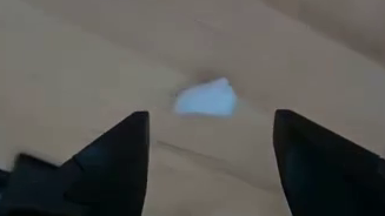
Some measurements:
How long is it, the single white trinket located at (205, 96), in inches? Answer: Physically, the single white trinket located at (205, 96) is about 1.0 inches in length.
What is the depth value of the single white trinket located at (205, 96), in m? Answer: The camera is separated from the single white trinket located at (205, 96) by 0.172 meters.
